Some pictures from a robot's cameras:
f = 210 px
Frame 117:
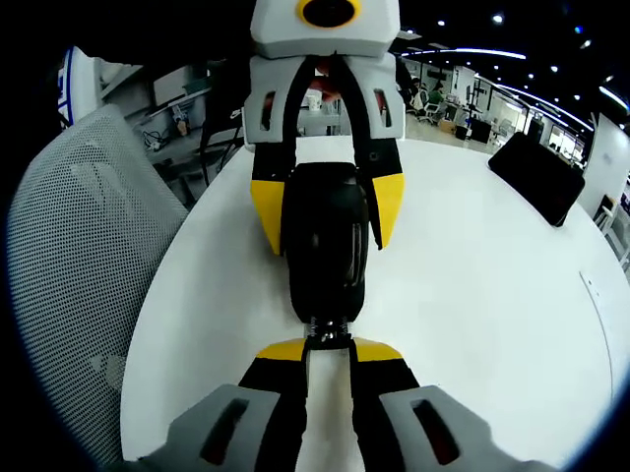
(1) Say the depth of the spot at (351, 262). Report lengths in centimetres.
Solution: The depth is 10.5 centimeters.
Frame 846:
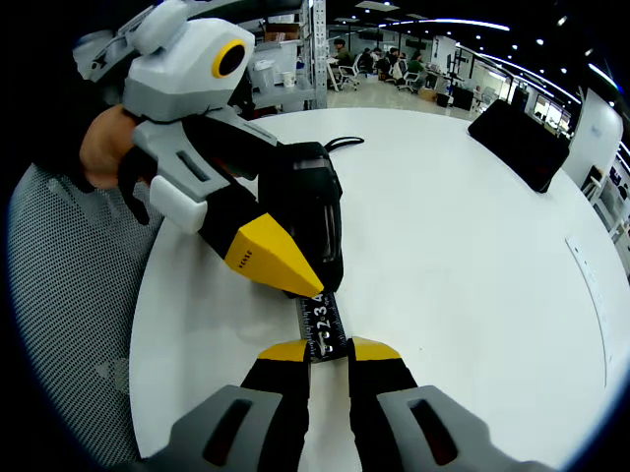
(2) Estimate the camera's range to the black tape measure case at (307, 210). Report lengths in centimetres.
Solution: The depth is 10.5 centimeters.
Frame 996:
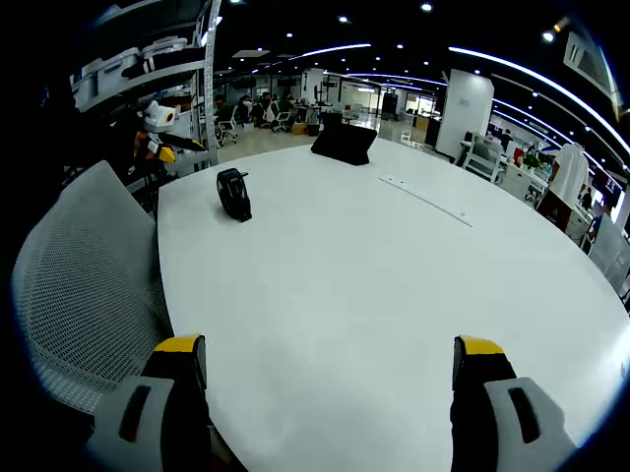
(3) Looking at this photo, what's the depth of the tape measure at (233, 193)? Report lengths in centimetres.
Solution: Close to 35.6 centimeters.
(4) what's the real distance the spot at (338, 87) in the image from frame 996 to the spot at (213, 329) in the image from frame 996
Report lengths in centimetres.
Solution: Somewhere around 663.0 centimeters.
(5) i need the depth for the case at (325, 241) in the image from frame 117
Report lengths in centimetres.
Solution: Roughly 10.3 centimeters.
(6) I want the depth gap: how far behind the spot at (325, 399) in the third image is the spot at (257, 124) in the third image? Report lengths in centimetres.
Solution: I'd say 444.3 centimeters.
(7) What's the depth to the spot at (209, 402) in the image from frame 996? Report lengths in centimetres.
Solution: The camera is 13.8 centimeters from the spot at (209, 402) in the image from frame 996.
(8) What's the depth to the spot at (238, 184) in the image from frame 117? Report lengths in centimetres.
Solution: I'd say 28.2 centimeters.
